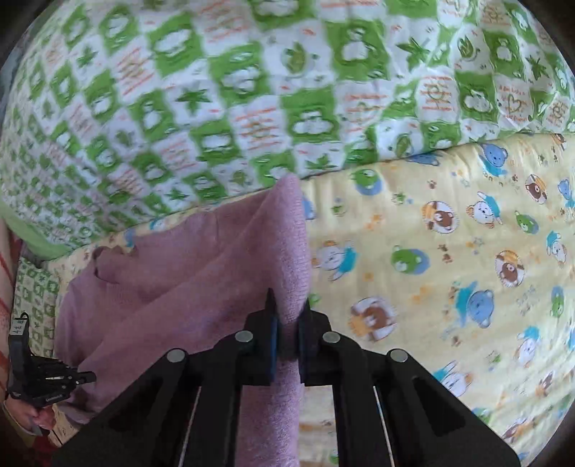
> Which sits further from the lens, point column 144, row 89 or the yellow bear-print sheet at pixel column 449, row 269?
yellow bear-print sheet at pixel column 449, row 269
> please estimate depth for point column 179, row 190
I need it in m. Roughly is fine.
0.20
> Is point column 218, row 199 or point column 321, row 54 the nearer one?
point column 321, row 54
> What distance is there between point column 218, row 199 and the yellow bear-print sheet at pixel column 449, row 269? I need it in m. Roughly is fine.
0.21
